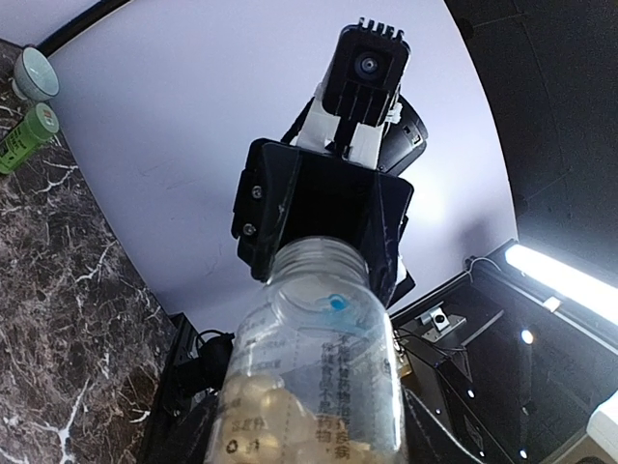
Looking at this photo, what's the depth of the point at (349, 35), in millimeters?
Looks like 135 mm.
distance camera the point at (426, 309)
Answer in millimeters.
The camera is 842 mm from the point at (426, 309).
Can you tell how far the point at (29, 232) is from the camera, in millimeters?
It's 354 mm away.
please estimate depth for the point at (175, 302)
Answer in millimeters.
It's 742 mm away.
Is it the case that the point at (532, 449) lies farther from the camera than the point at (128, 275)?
Yes.
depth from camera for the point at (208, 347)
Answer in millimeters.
The point at (208, 347) sits about 534 mm away.
